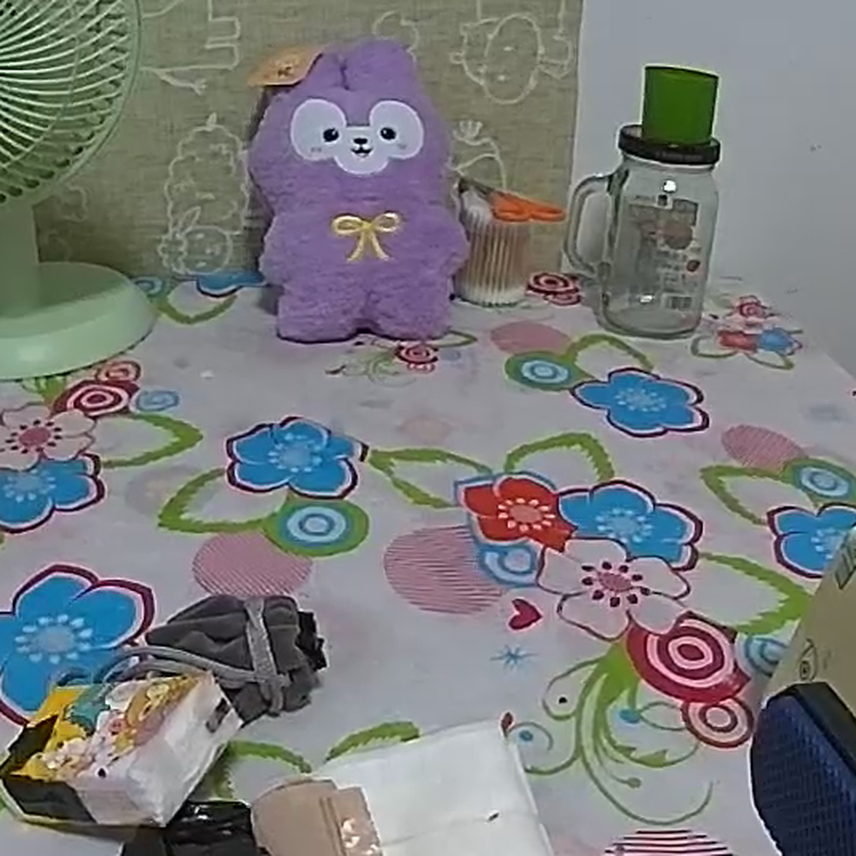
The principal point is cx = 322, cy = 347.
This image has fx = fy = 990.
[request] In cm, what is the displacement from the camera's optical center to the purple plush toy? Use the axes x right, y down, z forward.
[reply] (0.7, -15.5, 63.9)
